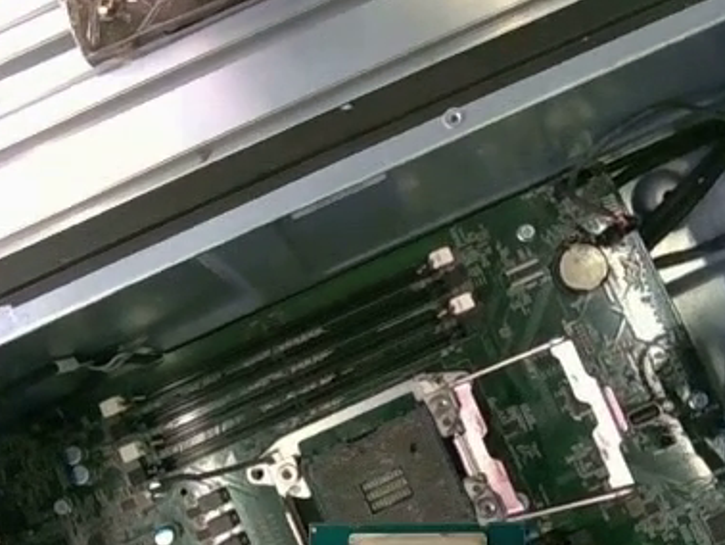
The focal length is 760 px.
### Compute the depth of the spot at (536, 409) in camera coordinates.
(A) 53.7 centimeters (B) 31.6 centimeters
B

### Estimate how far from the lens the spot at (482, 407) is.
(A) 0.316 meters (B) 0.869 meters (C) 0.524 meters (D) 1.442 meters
A

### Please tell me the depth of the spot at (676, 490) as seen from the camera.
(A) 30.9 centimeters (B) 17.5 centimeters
A

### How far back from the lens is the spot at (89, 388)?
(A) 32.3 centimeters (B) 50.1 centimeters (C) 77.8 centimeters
A

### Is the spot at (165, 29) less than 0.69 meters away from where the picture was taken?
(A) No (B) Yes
B

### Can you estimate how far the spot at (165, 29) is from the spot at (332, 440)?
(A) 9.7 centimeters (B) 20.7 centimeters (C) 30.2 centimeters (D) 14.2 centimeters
B

